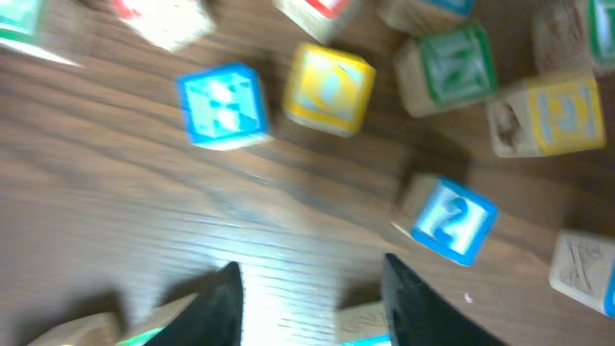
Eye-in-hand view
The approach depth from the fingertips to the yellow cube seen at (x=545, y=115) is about 0.060m.
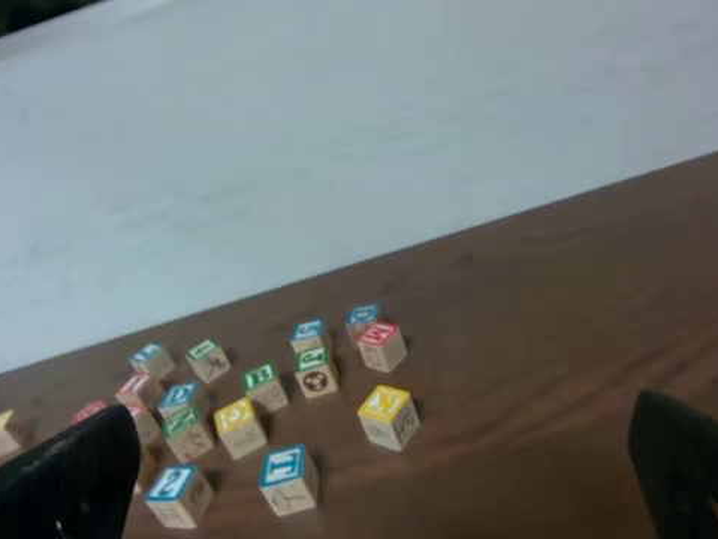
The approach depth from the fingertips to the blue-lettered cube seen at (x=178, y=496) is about 0.162m.
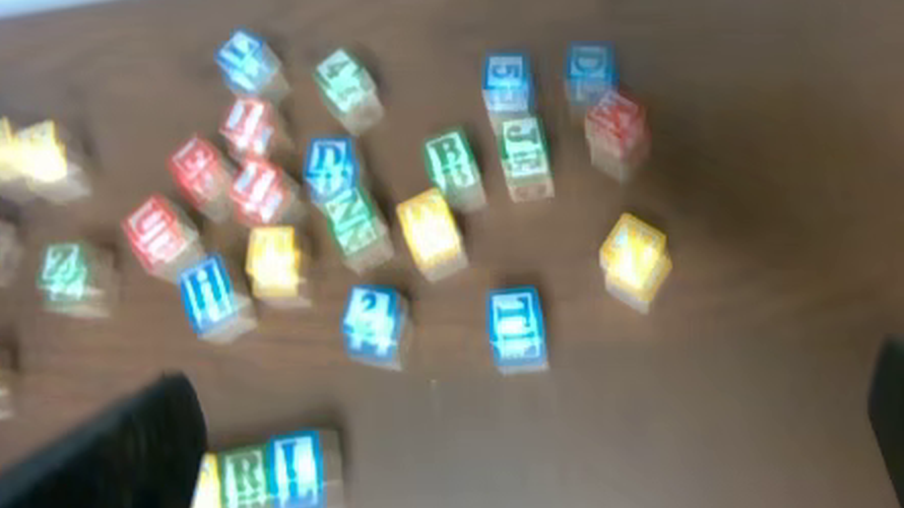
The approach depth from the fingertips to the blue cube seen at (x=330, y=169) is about 0.322m.
